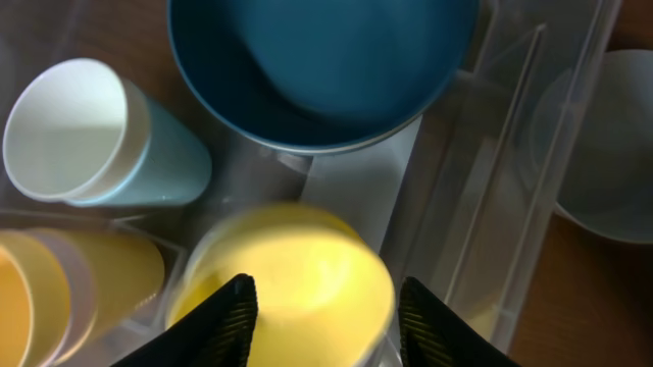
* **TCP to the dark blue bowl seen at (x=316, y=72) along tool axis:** 185 mm
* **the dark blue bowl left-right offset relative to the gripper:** 6 mm to the left
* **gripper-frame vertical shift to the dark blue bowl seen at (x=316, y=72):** 43 mm up
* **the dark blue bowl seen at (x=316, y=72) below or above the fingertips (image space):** above
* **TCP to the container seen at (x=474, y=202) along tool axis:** 154 mm
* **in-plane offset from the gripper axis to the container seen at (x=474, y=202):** 116 mm to the right, 49 mm down
